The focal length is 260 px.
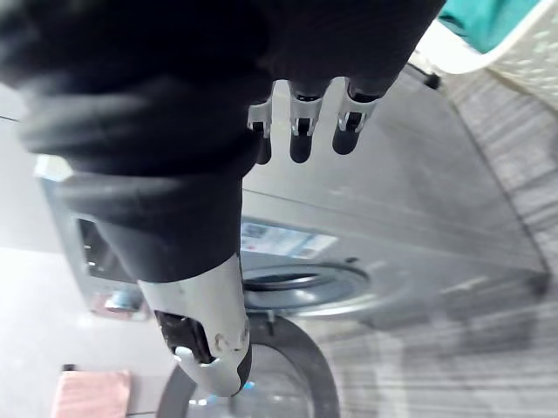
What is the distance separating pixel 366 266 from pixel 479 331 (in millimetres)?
404

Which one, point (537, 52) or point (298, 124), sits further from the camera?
point (537, 52)

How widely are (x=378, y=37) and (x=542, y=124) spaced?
713mm

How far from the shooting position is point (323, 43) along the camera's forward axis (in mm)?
64

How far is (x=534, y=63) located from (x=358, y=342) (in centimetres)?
88.7

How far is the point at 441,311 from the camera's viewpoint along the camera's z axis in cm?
67.2

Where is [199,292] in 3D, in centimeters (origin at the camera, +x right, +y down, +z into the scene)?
(-2.1, 2.1, 7.6)

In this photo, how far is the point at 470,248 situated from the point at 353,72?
457 mm

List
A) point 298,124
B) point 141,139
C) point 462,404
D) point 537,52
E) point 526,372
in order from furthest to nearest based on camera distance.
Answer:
1. point 462,404
2. point 526,372
3. point 537,52
4. point 298,124
5. point 141,139

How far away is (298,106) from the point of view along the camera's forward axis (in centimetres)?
13.7

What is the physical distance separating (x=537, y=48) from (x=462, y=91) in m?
0.592

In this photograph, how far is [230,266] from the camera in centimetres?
8.2

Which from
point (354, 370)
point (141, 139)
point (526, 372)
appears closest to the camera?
point (141, 139)

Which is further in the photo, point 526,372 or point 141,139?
point 526,372

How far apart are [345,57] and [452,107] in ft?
2.715

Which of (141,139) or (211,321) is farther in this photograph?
(211,321)

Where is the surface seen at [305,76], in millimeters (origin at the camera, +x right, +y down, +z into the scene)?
(9, -40, 73)

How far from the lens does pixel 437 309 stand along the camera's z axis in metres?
0.681

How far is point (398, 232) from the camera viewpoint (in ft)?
1.200

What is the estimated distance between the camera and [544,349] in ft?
1.592

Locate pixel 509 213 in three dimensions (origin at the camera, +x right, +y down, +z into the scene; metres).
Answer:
(0.494, -0.010, 0.546)

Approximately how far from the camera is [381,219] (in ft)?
1.195

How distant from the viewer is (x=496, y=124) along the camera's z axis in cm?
60.5
